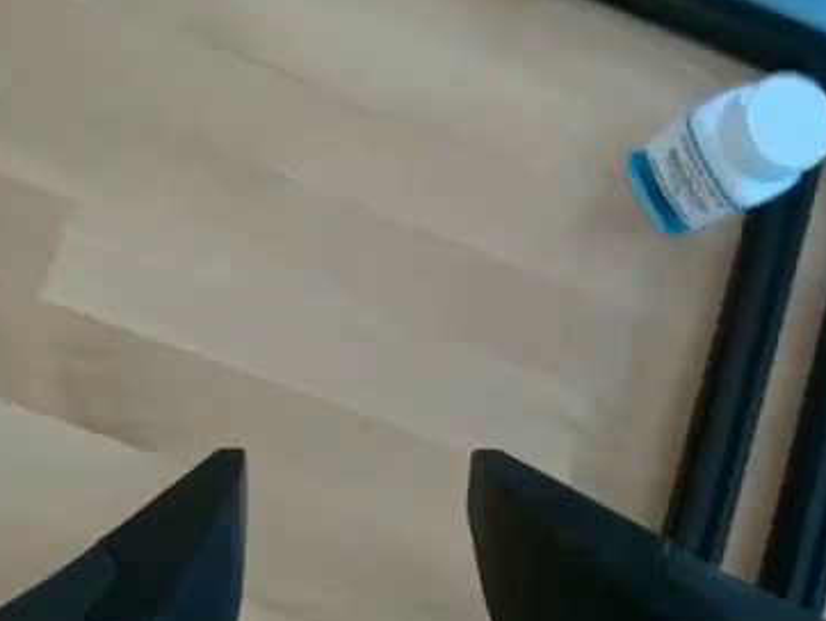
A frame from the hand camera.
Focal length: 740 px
[request] If I flick the blue label near column 658, row 192 sideways toward whichever left-or-right border of the image is closest, does it go left or right?
[reply] Right
[request] Starting at the middle of the photo, does the path to the blue label near column 658, row 192 head away from or towards the right border?
[reply] Towards
